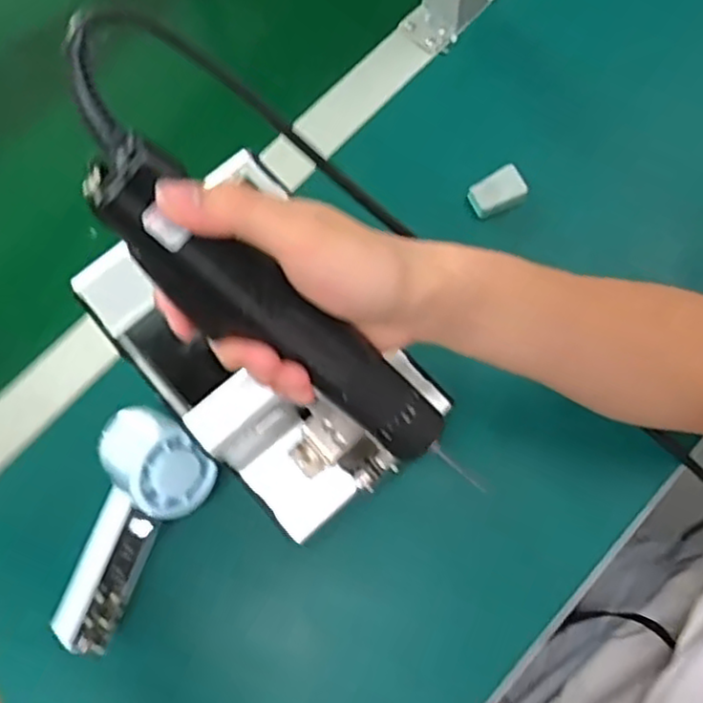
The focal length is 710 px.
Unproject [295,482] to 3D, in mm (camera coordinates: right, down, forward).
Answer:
(-33, 76, 412)

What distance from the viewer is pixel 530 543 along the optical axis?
0.485 m

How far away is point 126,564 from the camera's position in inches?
17.72

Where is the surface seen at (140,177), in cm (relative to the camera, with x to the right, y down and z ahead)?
(-8.2, -6.8, 27.7)

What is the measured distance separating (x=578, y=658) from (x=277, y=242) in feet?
1.569

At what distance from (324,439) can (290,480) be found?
3.1 cm

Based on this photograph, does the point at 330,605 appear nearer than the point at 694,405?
No

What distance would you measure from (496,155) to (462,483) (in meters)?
0.403

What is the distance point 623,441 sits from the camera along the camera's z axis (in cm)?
48.8

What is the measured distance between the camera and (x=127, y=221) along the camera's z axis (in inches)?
10.85

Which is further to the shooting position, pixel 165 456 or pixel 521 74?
pixel 521 74

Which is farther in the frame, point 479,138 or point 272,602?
point 479,138

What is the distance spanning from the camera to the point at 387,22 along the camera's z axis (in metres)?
1.198

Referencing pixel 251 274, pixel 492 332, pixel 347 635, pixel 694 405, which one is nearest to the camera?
pixel 251 274

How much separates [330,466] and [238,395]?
8.3 centimetres

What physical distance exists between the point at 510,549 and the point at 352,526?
0.358ft

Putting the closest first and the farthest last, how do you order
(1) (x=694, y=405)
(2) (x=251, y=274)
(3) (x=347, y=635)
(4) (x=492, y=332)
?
(2) (x=251, y=274)
(4) (x=492, y=332)
(1) (x=694, y=405)
(3) (x=347, y=635)

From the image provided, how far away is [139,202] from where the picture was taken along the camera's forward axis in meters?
0.279

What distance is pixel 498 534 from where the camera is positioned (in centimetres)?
48.4

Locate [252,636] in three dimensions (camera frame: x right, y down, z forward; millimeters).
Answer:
(-67, 194, 482)

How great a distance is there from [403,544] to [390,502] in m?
0.030

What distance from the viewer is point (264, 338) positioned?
0.314 meters

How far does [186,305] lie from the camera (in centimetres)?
30.0
